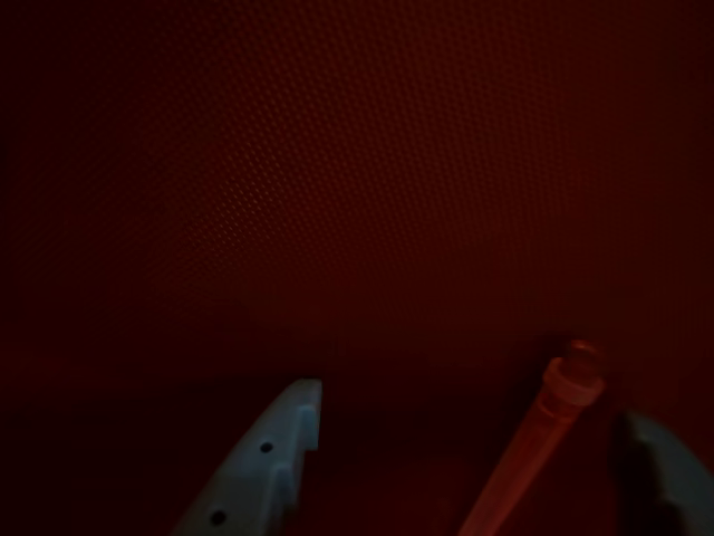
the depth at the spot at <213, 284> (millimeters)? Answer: The camera is 118 millimeters from the spot at <213, 284>.
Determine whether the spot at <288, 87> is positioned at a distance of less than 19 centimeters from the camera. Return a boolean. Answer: true
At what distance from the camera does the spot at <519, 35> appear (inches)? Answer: Close to 3.7 inches.
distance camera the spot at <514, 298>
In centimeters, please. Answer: Somewhere near 12.5 centimeters.
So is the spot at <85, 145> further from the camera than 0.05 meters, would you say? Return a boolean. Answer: true
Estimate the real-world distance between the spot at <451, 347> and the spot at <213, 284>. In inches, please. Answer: That's roughly 2.0 inches.
